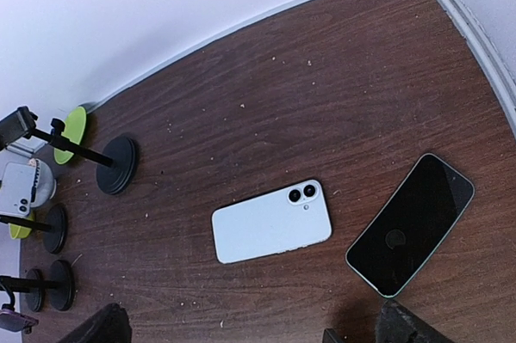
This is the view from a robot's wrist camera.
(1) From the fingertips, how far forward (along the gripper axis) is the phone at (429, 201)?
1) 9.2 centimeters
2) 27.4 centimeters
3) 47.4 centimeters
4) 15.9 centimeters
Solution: 4
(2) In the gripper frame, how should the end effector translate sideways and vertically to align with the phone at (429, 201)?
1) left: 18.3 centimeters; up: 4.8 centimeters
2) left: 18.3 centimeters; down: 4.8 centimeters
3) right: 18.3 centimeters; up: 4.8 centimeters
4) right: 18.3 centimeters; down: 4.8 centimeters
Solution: 4
